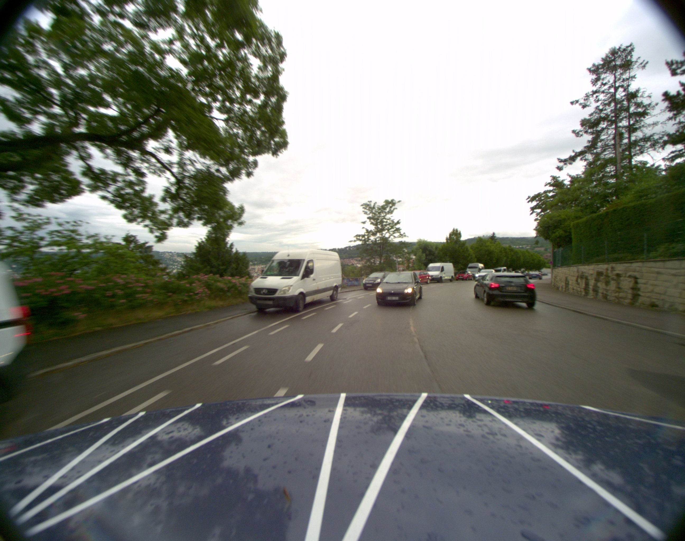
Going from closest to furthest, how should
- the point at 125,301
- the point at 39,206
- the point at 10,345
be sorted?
the point at 10,345 → the point at 125,301 → the point at 39,206

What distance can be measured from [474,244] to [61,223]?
59.7m

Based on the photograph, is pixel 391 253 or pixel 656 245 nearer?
pixel 656 245

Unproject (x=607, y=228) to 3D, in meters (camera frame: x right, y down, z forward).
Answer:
(12.86, -2.17, 11.74)

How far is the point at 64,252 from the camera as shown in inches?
698

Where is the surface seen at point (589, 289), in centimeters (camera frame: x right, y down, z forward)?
(1249, 85, 1225)

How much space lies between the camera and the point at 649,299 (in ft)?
28.6

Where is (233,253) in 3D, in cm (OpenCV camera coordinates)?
(-1019, -180, 2223)

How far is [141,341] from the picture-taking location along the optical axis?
237 inches

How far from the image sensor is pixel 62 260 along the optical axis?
1902 cm

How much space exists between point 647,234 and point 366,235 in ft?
89.8

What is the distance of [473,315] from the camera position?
29.6ft

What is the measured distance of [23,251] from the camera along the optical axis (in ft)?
54.1

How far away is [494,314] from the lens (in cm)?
924

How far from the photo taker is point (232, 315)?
9.39 metres

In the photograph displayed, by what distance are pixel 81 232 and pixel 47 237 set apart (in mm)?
1911

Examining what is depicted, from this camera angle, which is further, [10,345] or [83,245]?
[83,245]

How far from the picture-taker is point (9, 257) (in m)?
18.4

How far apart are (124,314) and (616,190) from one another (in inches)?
1191

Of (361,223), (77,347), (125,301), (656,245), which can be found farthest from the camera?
(361,223)

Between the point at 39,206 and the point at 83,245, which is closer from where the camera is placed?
the point at 39,206

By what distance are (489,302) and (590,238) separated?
895 centimetres

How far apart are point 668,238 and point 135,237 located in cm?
4547
